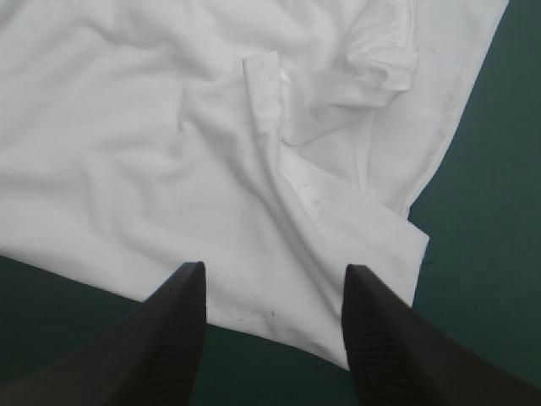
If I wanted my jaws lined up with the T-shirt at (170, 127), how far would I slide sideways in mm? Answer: 77 to the left
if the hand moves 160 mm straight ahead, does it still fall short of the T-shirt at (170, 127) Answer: yes
